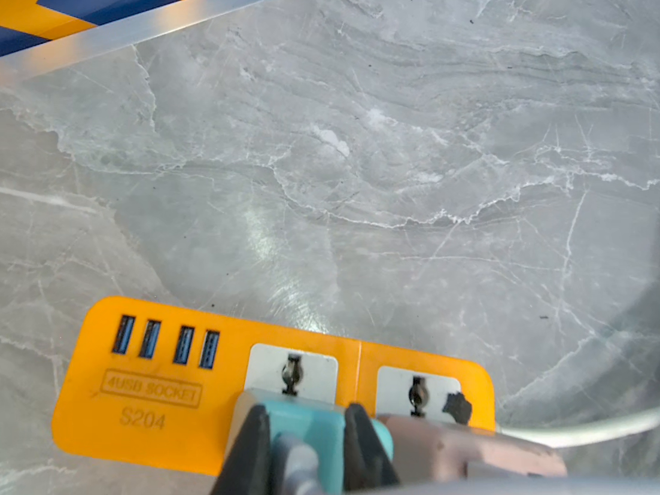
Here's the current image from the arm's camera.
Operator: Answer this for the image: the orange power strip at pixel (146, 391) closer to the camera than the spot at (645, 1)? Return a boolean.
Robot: true
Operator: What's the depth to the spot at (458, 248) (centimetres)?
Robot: 21.8 centimetres
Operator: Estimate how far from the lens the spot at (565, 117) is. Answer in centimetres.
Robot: 25.7 centimetres
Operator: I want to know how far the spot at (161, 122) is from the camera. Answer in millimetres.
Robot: 201 millimetres
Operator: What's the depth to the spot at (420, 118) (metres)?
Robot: 0.234 metres
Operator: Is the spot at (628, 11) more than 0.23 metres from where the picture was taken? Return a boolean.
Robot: true
